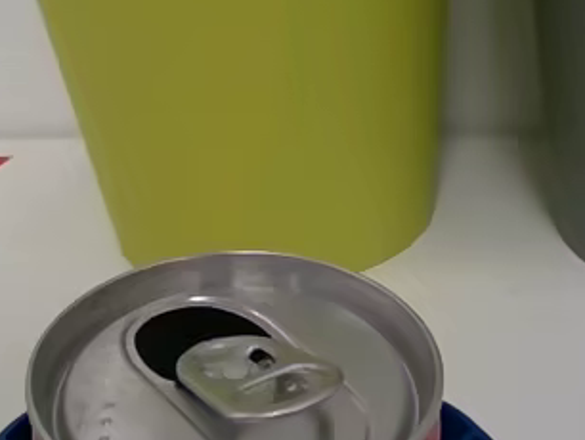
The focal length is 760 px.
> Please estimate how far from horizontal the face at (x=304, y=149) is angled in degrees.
85
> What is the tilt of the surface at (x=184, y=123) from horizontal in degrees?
84
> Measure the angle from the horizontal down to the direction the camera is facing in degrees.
27
